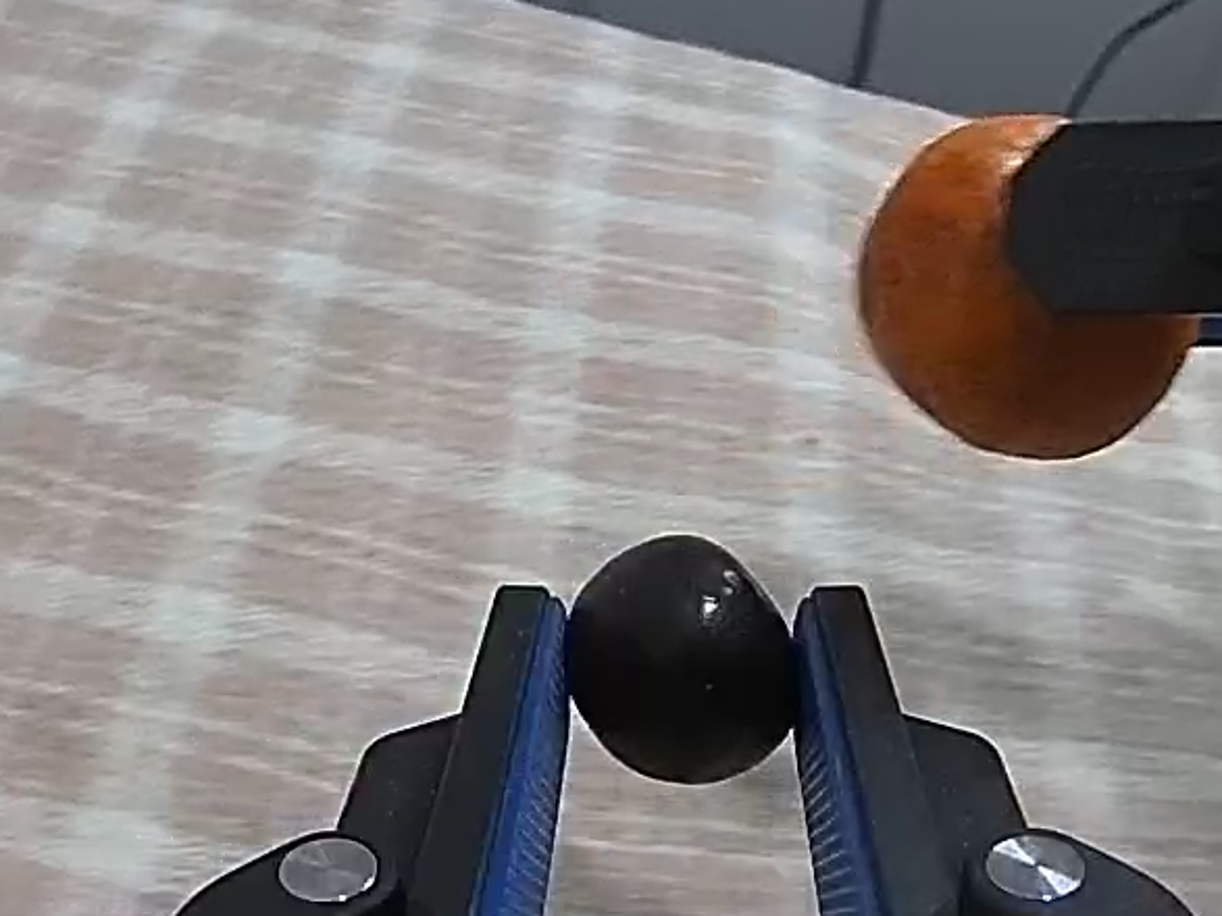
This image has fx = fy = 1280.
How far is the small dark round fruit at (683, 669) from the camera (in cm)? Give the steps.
Actual size: about 2.4 cm
Endpoints: (607, 562), (753, 767)
Size in pixels = sqrt((753 - 607)^2 + (767 - 562)^2) = 252 px
Distance from the camera = focal length * actual size / size in pixels = 1280 * 2.4 / 252 = 12.2 cm
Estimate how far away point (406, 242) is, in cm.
24.6
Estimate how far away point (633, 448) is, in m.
0.225
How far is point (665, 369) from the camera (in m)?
0.240
